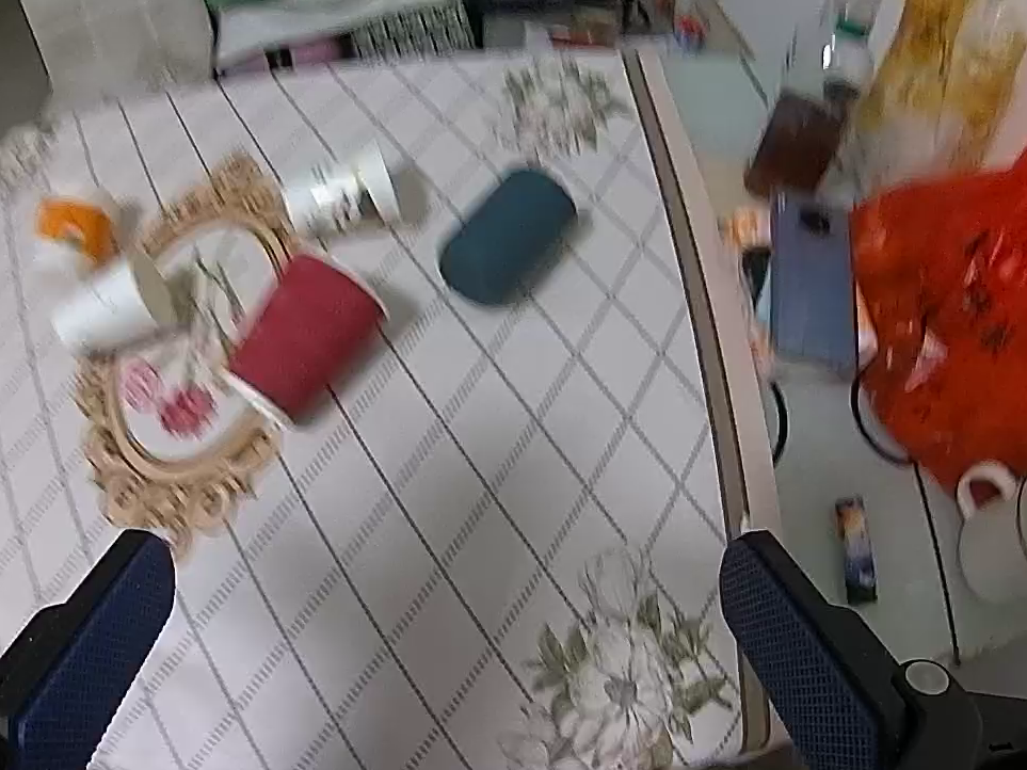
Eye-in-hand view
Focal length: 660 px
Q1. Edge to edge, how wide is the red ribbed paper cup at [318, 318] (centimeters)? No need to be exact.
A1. Approximately 7 centimeters.

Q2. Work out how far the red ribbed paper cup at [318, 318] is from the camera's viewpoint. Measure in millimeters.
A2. Its depth is about 425 millimeters.

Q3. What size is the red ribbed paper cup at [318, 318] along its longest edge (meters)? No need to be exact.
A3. Probably 0.11 meters.

